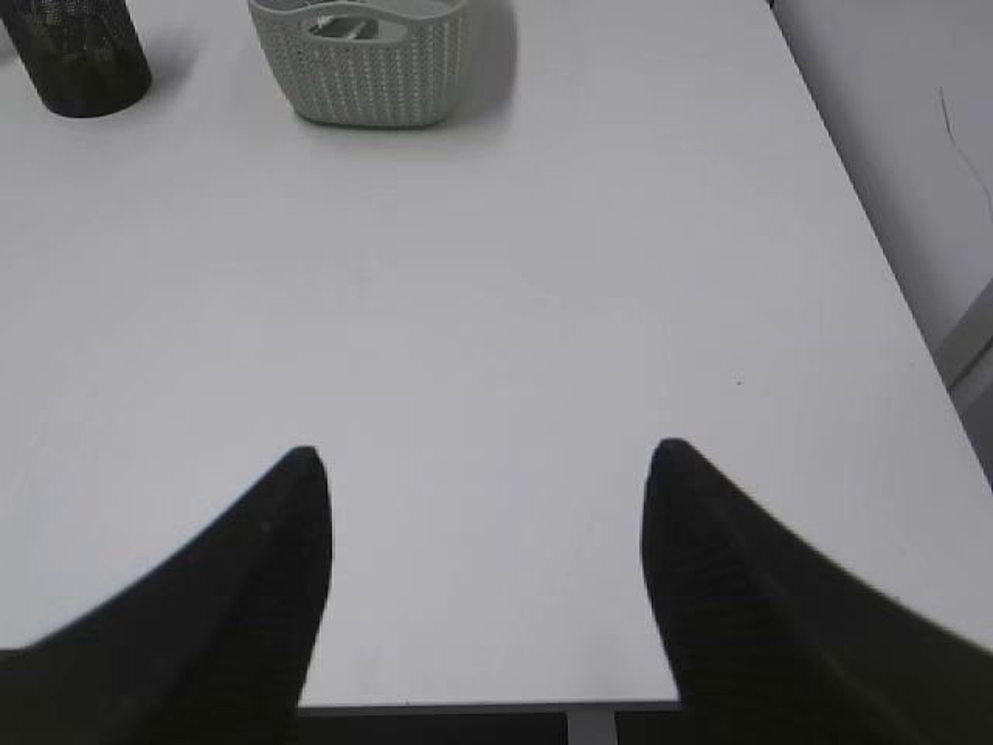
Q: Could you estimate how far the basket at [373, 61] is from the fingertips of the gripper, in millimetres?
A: around 417 millimetres
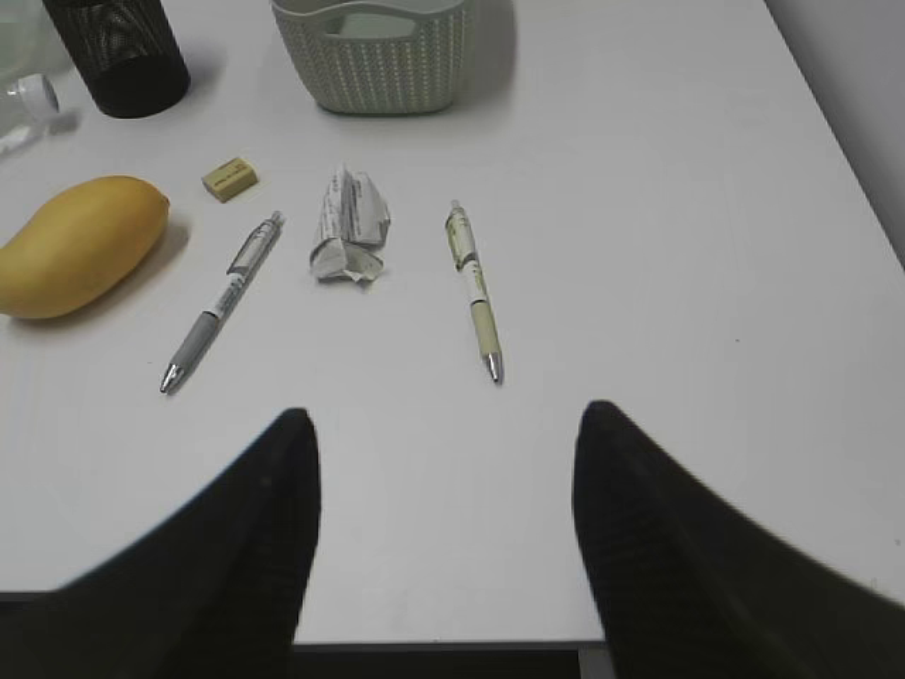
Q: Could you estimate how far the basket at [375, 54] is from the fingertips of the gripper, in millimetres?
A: around 421 millimetres
